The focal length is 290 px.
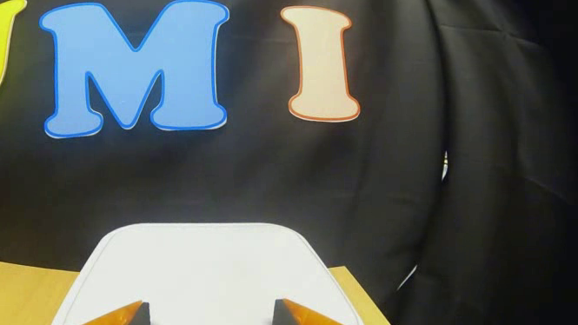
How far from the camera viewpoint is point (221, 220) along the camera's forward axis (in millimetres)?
517

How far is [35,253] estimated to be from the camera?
0.369 m

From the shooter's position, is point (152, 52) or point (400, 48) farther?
point (400, 48)

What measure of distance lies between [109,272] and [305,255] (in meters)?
0.157

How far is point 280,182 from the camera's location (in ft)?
1.788

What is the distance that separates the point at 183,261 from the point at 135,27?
45.3 cm

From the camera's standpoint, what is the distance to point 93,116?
380 mm

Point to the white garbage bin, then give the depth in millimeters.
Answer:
[202, 280], 168 millimeters

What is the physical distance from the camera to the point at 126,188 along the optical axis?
17.01 inches

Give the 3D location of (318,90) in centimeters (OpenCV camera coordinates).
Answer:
(6.5, -16.1, 53.5)

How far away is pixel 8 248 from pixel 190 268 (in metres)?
0.570

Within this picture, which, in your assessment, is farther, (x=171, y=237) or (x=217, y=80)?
(x=217, y=80)

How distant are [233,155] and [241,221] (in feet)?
0.501

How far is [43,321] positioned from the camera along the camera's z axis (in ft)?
0.827

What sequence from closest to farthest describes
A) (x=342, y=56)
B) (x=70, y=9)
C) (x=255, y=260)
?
1. (x=255, y=260)
2. (x=70, y=9)
3. (x=342, y=56)

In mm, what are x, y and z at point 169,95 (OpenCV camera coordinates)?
(-196, -137, 430)

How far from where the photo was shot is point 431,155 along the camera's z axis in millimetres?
655

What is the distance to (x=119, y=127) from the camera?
40.6 cm
